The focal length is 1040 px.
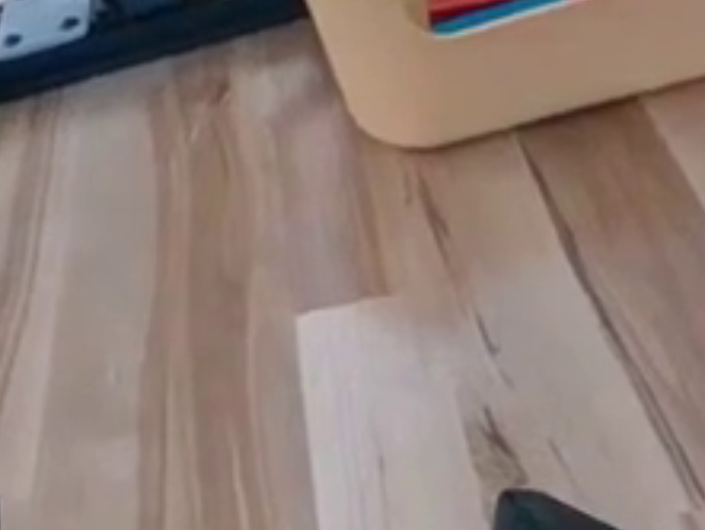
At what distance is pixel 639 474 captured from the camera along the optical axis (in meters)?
0.28

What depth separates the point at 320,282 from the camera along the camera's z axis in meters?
0.36

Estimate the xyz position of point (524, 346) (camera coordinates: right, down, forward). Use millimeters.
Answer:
(49, 25, 320)

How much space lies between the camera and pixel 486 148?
39.8 centimetres

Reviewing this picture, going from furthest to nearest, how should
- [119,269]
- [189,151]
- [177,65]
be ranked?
[177,65] → [189,151] → [119,269]

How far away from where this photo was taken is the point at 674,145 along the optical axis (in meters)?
0.38

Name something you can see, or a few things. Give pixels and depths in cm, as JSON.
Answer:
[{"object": "yellow bin", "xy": [413, 49], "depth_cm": 36.3}]

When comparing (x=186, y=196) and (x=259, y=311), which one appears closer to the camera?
(x=259, y=311)

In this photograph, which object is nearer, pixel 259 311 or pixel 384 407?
pixel 384 407

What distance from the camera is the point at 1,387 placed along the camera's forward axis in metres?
0.35

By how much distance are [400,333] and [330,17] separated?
11.4 cm

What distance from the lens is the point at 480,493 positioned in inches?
11.12

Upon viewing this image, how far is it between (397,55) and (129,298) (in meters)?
0.13

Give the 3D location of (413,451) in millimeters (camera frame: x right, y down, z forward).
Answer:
(16, 53, 297)

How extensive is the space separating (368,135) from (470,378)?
0.14 metres

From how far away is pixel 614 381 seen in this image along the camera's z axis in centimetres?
30.4

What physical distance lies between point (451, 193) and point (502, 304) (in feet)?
0.20

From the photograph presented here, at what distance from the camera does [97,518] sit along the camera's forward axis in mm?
297
